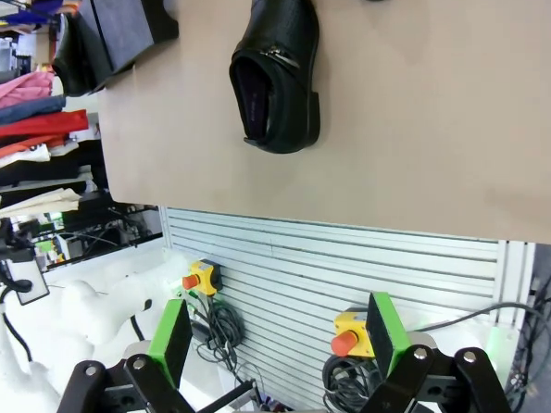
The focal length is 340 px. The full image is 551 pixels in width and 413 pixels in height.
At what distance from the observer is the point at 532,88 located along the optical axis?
24.8cm

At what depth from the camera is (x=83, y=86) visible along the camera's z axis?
30.58 inches

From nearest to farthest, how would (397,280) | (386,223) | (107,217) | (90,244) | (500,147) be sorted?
(500,147), (386,223), (397,280), (107,217), (90,244)

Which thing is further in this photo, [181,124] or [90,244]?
[90,244]

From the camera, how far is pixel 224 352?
94.0cm

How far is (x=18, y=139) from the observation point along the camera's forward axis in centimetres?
151.2

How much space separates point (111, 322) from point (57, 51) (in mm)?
754

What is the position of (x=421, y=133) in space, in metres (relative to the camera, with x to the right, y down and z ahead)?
(0.164, -0.081, 0.347)

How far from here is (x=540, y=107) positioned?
0.248m

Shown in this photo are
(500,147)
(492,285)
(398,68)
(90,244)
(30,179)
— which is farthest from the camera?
(90,244)

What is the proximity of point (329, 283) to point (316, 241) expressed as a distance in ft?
0.304

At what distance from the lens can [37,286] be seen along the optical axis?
943 mm

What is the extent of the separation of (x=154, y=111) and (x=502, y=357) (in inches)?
33.66

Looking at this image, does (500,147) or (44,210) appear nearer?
(500,147)

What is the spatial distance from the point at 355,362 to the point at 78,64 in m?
1.015

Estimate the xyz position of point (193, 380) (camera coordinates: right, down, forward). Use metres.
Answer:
(-0.301, 0.635, 1.091)

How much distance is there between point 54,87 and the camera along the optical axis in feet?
5.783

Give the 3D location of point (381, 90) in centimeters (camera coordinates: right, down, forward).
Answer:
(12.4, -13.7, 36.6)

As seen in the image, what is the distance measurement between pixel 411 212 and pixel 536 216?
0.493 ft

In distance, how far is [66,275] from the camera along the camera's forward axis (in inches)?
44.28

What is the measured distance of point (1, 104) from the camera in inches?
55.88

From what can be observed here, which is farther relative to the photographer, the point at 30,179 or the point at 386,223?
the point at 30,179

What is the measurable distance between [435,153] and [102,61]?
0.791 meters
